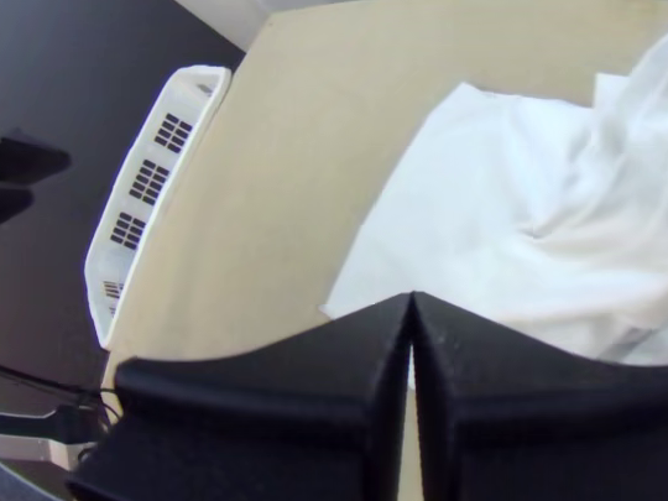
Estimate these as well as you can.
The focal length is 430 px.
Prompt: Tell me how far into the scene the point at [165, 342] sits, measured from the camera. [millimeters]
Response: about 546 millimeters

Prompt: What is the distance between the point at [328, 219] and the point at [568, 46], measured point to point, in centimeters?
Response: about 25.6 centimeters

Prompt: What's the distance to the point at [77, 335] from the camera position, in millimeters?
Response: about 1491 millimeters

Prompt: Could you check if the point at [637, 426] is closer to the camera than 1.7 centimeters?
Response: no

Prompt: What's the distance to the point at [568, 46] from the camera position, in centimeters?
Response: about 26.4 centimeters

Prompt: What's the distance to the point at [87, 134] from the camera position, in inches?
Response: about 51.7 inches

